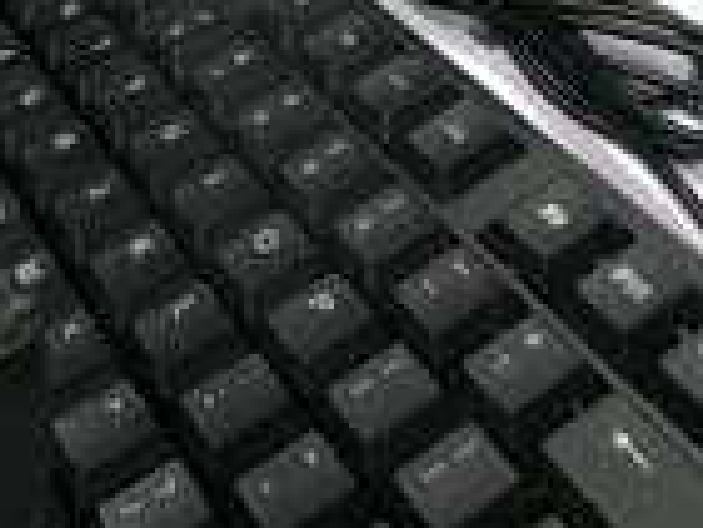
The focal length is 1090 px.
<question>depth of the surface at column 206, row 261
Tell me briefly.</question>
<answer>The distance from the camera to the surface at column 206, row 261 is 19.2 centimetres.</answer>
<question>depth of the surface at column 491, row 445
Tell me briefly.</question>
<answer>The distance from the camera to the surface at column 491, row 445 is 15.4 centimetres.</answer>
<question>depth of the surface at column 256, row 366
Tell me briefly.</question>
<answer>The distance from the camera to the surface at column 256, row 366 is 17.2 centimetres.</answer>
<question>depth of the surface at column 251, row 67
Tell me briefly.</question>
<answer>The distance from the camera to the surface at column 251, row 67 is 22.1 centimetres.</answer>
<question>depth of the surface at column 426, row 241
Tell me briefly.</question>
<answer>The distance from the camera to the surface at column 426, row 241 is 18.2 centimetres.</answer>
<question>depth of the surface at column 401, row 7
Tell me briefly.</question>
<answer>The distance from the camera to the surface at column 401, row 7 is 25.9 centimetres.</answer>
